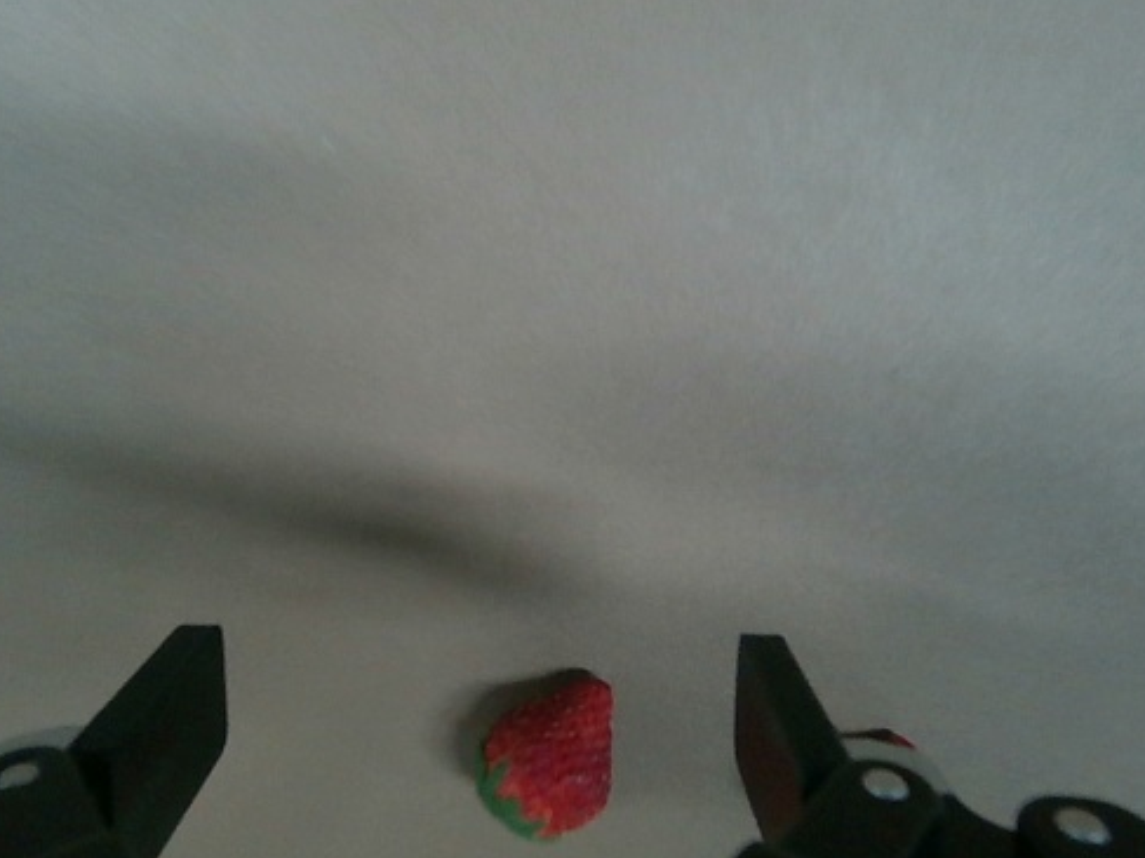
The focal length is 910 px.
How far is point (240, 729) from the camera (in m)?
0.23
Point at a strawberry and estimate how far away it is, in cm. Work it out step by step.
Location: (553, 753)
Endpoints: (484, 753), (610, 759)
Span in the image = sqrt((610 - 484)^2 + (759 - 753)^2) = 126 px
True span: about 3.0 cm
Depth = focal length * true span / span in the image = 910 * 3.0 / 126 = 21.7 cm
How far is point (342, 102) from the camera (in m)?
0.20
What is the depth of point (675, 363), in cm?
21.7
